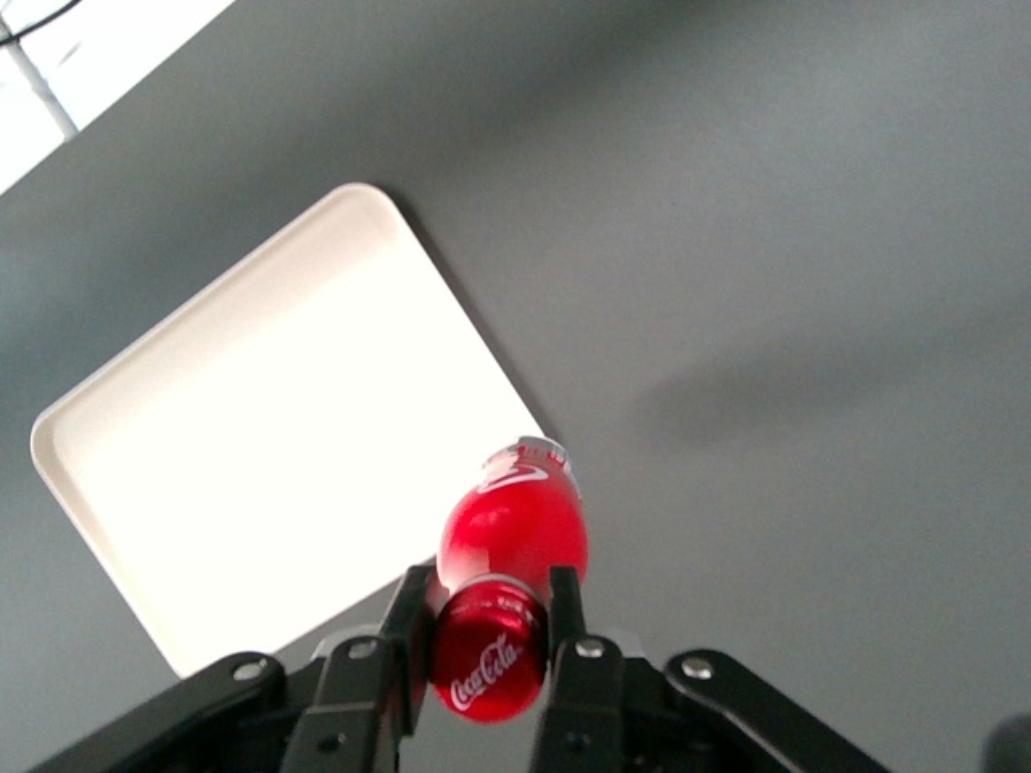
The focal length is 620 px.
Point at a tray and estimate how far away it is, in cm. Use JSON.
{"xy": [276, 435], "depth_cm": 48.2}
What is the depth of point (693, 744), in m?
0.094
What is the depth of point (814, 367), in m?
0.430
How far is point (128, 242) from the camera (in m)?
0.480
